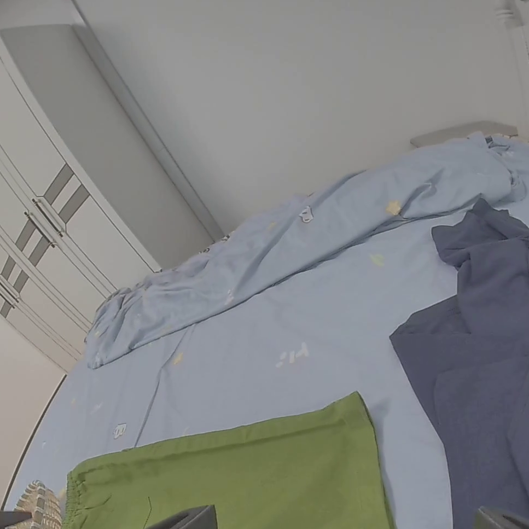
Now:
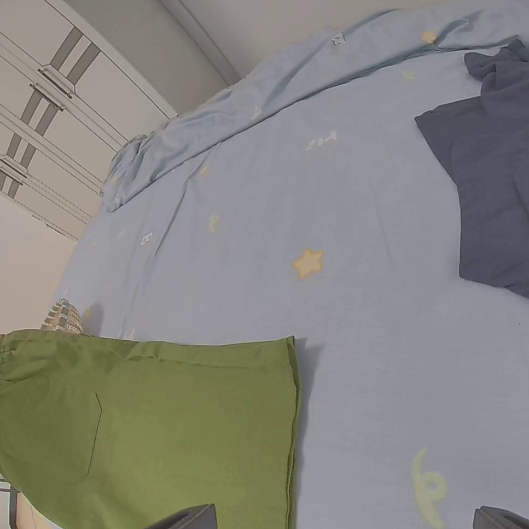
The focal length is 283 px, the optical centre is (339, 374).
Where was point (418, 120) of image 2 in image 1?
[394, 340]
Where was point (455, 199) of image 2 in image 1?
[443, 466]
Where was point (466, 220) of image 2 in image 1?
[457, 502]
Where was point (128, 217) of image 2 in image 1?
[106, 386]
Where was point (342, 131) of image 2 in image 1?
[314, 343]
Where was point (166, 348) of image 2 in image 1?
out of view
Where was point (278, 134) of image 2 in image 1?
[249, 332]
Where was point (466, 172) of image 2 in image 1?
[453, 426]
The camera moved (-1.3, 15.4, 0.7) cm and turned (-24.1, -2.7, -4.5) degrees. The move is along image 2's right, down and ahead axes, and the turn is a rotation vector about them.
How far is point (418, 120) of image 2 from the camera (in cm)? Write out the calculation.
Same point in image 1: (394, 340)
Lens distortion: too large to triangulate
Depth by eye ≈ 28.1 cm
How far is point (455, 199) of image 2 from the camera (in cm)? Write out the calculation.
Same point in image 1: (443, 466)
Lens distortion: too large to triangulate
Depth by eye ≈ 23.3 cm
